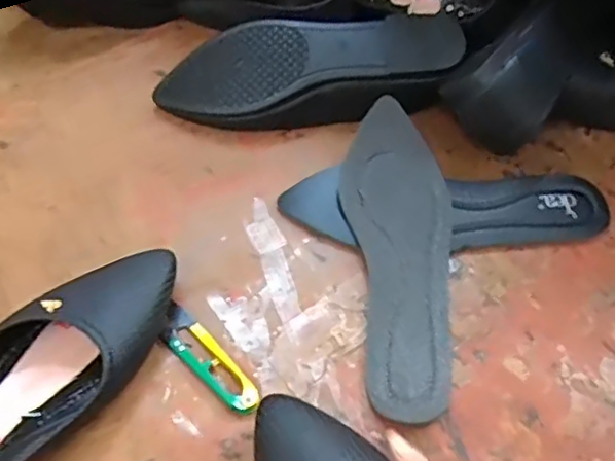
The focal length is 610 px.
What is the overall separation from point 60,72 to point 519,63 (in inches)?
15.08

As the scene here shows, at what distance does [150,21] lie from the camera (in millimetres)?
597

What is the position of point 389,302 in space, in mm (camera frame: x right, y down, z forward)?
(55, 48, 411)

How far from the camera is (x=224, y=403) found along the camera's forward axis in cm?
36.8

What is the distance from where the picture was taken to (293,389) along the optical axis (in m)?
0.380

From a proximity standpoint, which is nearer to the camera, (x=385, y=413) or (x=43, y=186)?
(x=385, y=413)

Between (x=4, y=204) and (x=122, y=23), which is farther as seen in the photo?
(x=122, y=23)

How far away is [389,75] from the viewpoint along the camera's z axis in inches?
18.69

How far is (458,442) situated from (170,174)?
11.11 inches

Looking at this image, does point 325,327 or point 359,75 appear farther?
point 359,75

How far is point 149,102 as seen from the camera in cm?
51.1

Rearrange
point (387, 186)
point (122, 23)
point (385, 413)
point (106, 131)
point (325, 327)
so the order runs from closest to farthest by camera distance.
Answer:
point (385, 413)
point (325, 327)
point (387, 186)
point (106, 131)
point (122, 23)

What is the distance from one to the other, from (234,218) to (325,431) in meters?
0.182

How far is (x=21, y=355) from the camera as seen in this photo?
14.82 inches

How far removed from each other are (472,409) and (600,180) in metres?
0.229

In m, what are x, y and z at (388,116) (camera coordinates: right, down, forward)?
(0.062, -0.087, 0.467)

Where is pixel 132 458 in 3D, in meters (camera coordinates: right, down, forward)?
(-0.101, 0.132, 0.350)

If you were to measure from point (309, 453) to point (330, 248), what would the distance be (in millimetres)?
158

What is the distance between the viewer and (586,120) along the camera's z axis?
51.2 cm

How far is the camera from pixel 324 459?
32.2 cm

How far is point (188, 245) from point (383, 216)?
0.467 feet

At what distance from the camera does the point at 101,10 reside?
587mm

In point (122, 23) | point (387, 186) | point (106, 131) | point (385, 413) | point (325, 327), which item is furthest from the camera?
point (122, 23)
